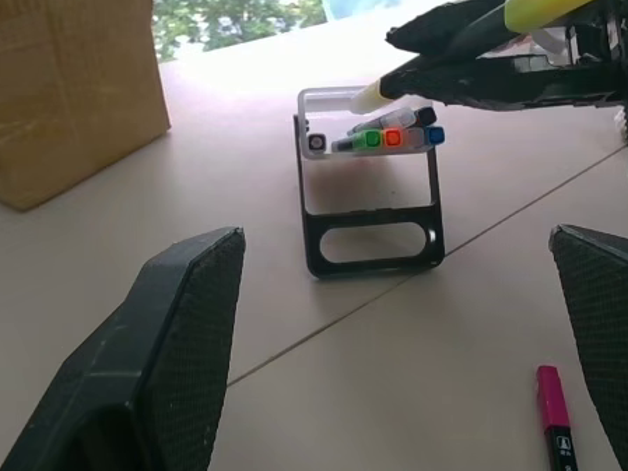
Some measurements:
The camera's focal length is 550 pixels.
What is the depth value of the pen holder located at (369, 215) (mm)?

roughly 304 millimetres

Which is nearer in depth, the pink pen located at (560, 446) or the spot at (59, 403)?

the spot at (59, 403)

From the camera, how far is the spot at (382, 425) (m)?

roughly 0.238 metres

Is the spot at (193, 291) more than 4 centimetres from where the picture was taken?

yep

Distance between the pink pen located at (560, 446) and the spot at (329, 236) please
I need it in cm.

roughly 17.4 centimetres

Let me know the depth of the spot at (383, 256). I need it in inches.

roughly 12.7 inches

